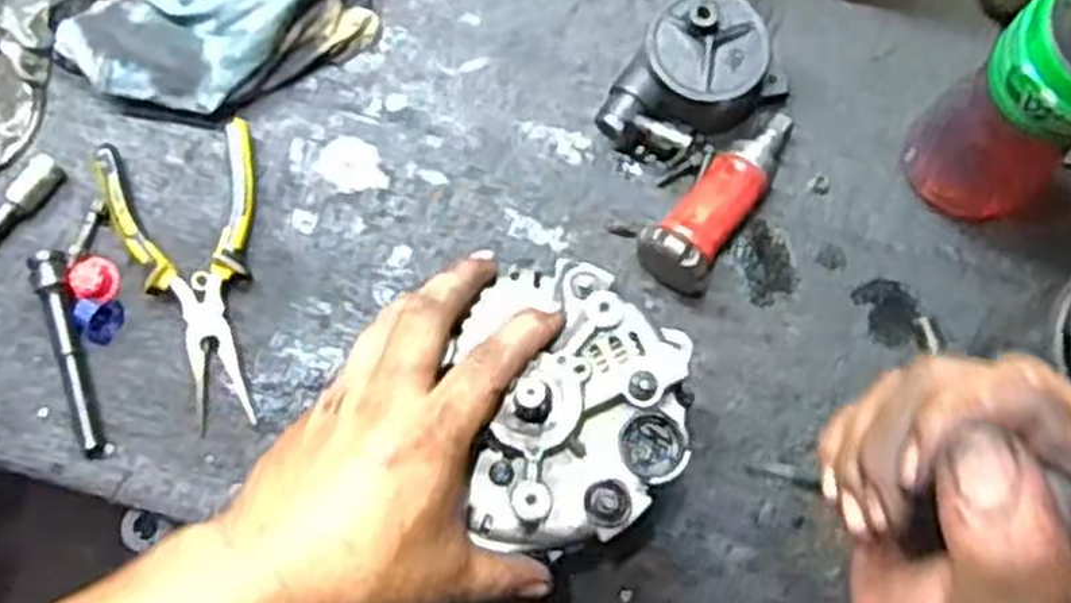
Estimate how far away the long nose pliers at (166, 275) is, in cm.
68.8
